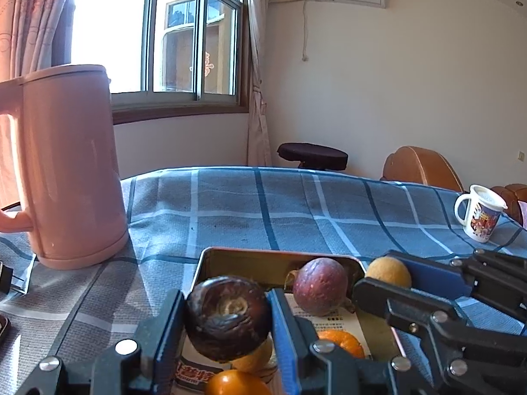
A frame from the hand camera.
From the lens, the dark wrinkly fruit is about eleven centimetres away.
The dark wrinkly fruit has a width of four centimetres.
